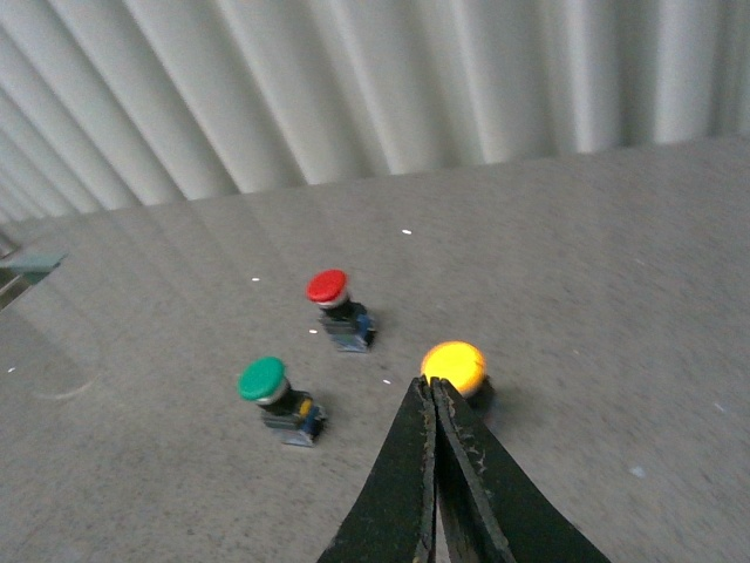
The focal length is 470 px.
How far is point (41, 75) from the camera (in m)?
0.791
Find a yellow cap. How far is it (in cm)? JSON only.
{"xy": [457, 363], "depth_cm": 29.4}
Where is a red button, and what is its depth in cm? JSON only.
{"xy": [326, 286], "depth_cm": 40.6}
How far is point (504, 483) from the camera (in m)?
0.067
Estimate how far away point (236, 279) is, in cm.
61.9
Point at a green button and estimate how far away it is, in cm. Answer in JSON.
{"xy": [261, 378], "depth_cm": 34.8}
